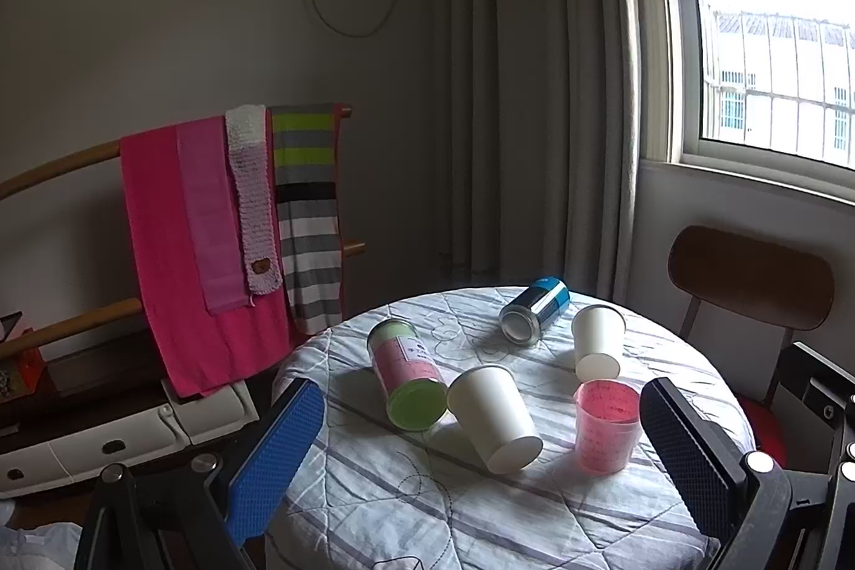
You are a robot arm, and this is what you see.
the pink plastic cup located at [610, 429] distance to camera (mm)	278
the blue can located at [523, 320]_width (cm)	5.8
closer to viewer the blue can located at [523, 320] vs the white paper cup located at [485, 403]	white paper cup
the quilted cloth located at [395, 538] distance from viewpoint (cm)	23.7
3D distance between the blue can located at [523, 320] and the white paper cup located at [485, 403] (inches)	7.6
